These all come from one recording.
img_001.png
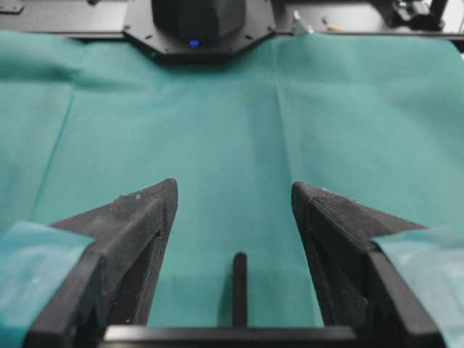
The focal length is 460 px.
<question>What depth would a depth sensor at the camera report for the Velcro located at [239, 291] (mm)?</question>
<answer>335 millimetres</answer>
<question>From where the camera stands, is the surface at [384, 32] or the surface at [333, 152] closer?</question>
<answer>the surface at [333, 152]</answer>
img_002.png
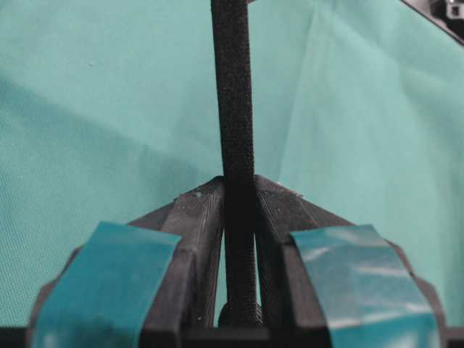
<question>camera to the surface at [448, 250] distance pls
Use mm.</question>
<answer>420 millimetres</answer>
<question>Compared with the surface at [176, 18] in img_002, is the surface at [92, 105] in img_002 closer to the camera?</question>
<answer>yes</answer>
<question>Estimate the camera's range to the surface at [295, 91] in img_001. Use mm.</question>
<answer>520 millimetres</answer>
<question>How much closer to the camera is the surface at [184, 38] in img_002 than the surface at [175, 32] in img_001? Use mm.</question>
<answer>196 millimetres</answer>
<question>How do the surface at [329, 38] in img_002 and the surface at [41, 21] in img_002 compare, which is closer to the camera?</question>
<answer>the surface at [41, 21] in img_002</answer>
